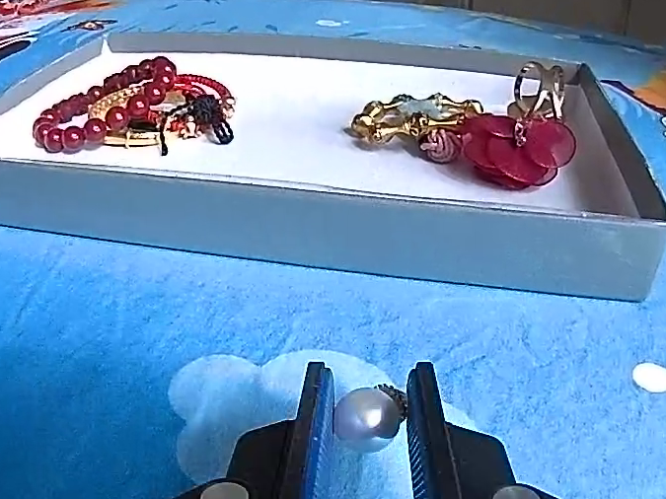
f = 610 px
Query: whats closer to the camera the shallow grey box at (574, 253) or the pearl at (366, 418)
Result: pearl
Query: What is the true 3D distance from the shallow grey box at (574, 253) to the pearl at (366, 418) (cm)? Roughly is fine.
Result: 10
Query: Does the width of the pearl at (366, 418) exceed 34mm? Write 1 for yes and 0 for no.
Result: 0
